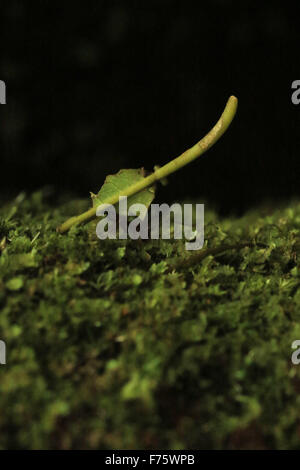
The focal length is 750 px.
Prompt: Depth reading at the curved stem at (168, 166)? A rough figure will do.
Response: 17 cm

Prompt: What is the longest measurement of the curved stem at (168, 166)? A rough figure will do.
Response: 5 cm

